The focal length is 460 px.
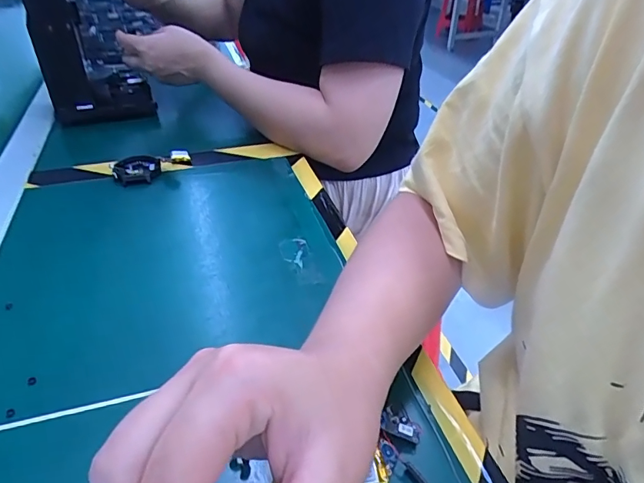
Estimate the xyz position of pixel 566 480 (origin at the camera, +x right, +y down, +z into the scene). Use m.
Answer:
(0.126, 0.124, 0.236)

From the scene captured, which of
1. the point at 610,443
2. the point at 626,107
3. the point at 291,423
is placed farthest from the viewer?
the point at 610,443

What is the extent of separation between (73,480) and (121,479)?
13.5 cm

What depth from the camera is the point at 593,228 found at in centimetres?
21.3

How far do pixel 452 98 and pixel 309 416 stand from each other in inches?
8.95

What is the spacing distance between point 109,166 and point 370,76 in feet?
0.996

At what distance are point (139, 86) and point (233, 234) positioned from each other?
0.363 metres

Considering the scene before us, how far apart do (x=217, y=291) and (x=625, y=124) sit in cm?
28.6

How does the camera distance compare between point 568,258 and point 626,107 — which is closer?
point 626,107

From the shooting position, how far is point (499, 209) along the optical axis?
28.2 cm

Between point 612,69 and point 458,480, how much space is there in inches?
8.44

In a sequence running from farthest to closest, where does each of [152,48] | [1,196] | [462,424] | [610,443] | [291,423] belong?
[152,48] → [1,196] → [462,424] → [610,443] → [291,423]

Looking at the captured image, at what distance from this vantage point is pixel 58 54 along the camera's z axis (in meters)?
0.587

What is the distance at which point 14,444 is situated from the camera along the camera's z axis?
0.256m

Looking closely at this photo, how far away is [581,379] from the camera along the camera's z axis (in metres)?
0.225

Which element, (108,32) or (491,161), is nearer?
(491,161)

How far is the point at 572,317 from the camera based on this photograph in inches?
8.88

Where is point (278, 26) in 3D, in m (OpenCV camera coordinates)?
(-0.065, -0.322, 0.684)

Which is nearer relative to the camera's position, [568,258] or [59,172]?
[568,258]

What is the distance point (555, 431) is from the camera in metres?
0.232

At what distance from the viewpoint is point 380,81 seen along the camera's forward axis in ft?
1.678

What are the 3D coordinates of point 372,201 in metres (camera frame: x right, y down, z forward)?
(0.080, -0.064, 0.723)

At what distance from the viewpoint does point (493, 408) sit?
0.349 metres
